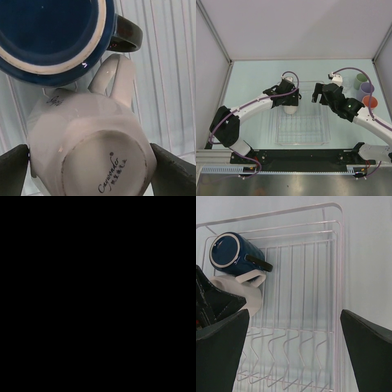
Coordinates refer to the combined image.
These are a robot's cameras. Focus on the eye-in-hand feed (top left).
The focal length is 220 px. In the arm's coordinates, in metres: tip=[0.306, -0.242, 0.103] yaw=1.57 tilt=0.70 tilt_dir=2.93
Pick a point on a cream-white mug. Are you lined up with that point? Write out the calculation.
Cream-white mug: at (90, 169)
Spot straight below the gripper: (86, 149)
Error right in the image ≈ -0.005 m
Error up in the image ≈ 0.003 m
Image right, in the arm's axes = (cos(yaw), sin(yaw)) = (cos(1.57), sin(1.57)) = (0.001, 1.000)
Image up, in the arm's axes = (-sin(yaw), cos(yaw)) = (-1.000, 0.001)
Move = error right × image right + error up × image up = -0.005 × (0.001, 1.000) + 0.003 × (-1.000, 0.001) = (-0.003, -0.005) m
New position = tip + move = (0.306, -0.242) + (-0.003, -0.005) = (0.303, -0.247) m
Length of the move = √((-0.003)² + (-0.005)²) = 0.006 m
Lined up (within 0.02 m)? 0.006 < 0.02, so yes
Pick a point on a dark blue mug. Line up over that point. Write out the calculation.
Dark blue mug: at (43, 33)
Spot straight below the gripper: (86, 149)
Error right in the image ≈ -0.025 m
Error up in the image ≈ 0.072 m
Image right, in the arm's axes = (cos(yaw), sin(yaw)) = (cos(1.57), sin(1.57)) = (0.001, 1.000)
Image up, in the arm's axes = (-sin(yaw), cos(yaw)) = (-1.000, 0.001)
Move = error right × image right + error up × image up = -0.025 × (0.001, 1.000) + 0.072 × (-1.000, 0.001) = (-0.072, -0.025) m
New position = tip + move = (0.306, -0.242) + (-0.072, -0.025) = (0.234, -0.267) m
Length of the move = √((-0.072)² + (-0.025)²) = 0.076 m
Already lined up (within 0.02 m)? 0.076 ≥ 0.02, so no
